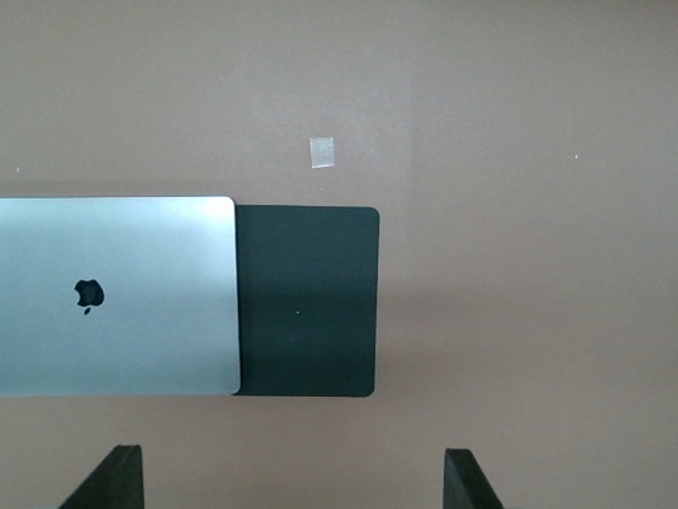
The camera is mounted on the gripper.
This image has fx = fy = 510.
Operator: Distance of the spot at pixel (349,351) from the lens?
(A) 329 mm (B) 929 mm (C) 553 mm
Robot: C
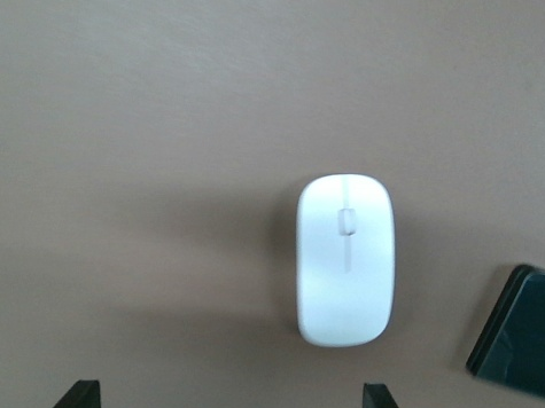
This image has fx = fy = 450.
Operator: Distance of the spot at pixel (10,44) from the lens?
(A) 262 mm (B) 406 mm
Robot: A
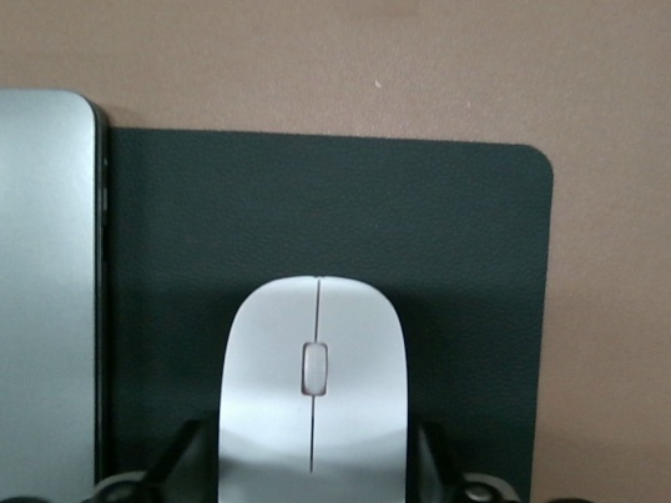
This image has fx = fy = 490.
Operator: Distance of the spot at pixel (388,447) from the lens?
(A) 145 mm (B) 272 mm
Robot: A
